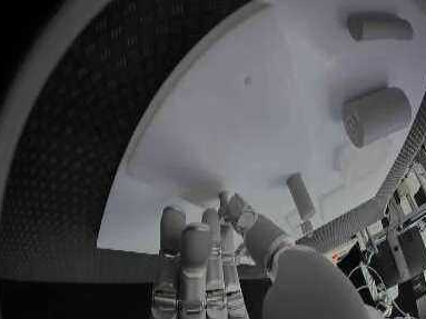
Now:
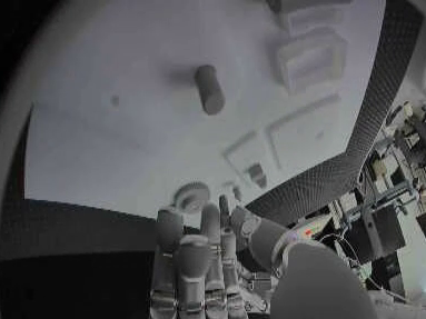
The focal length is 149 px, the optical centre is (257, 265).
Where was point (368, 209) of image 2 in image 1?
[394, 232]
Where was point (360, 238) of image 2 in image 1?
[386, 261]
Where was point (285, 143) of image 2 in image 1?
[330, 201]
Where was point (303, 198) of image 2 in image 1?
[336, 233]
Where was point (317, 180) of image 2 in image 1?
[350, 218]
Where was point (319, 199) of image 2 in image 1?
[350, 231]
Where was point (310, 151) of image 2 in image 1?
[348, 202]
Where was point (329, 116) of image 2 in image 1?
[367, 177]
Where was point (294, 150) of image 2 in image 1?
[336, 204]
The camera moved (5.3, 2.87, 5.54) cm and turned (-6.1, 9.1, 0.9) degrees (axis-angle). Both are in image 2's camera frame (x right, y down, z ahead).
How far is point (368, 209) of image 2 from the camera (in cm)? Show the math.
Match in image 1: (394, 232)
Lens distortion: too large to triangulate
Depth ≈ 97.8 cm
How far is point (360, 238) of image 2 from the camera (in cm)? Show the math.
Match in image 1: (386, 261)
Lens distortion: too large to triangulate
Depth ≈ 107.0 cm
